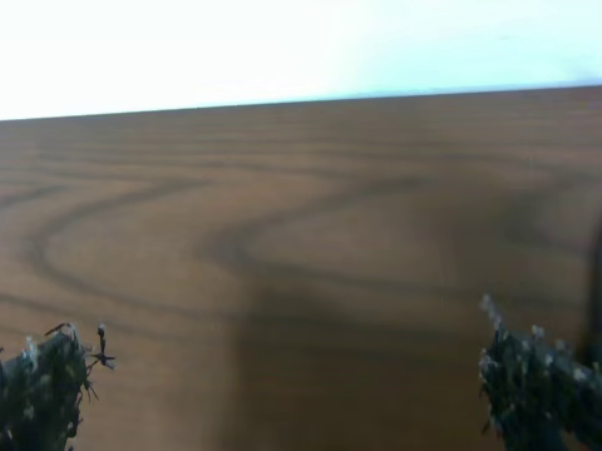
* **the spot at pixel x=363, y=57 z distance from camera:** 0.22 meters
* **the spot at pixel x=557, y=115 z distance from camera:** 0.22 meters
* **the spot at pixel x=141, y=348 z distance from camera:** 0.17 meters
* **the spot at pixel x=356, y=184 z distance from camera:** 0.21 meters
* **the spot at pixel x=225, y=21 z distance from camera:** 0.21 meters
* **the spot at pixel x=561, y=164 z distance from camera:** 0.20 meters
